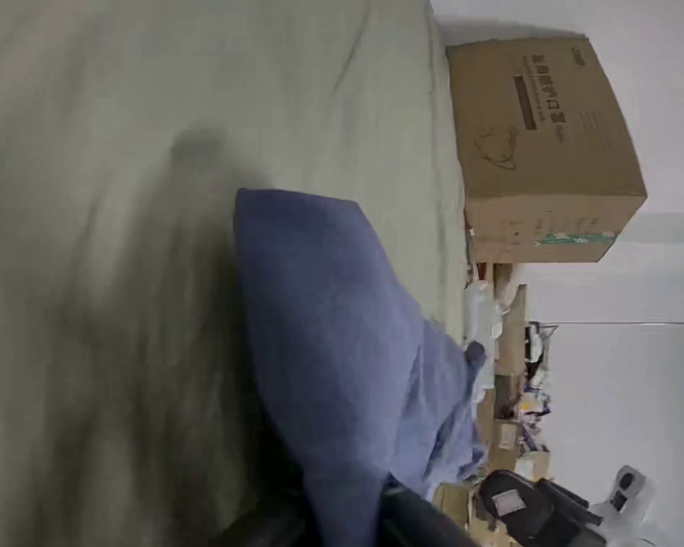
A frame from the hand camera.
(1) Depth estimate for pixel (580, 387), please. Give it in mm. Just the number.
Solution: 2445
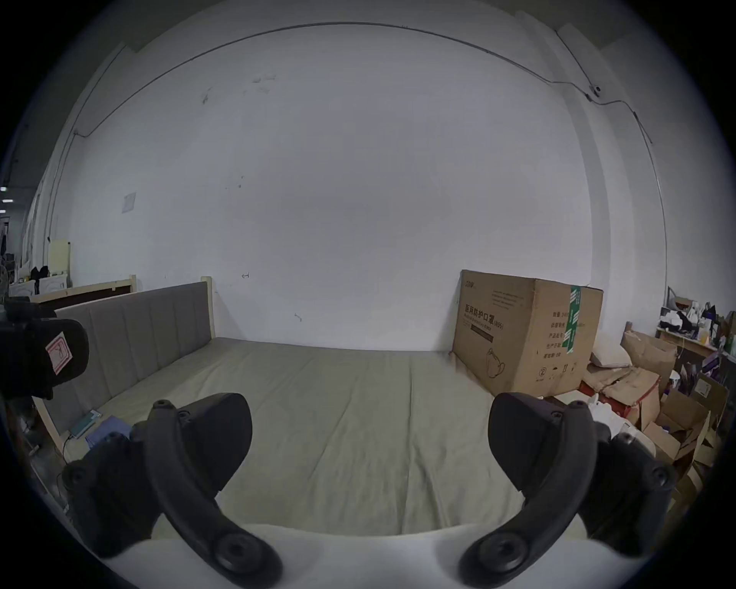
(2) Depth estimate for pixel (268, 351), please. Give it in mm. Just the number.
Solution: 1056
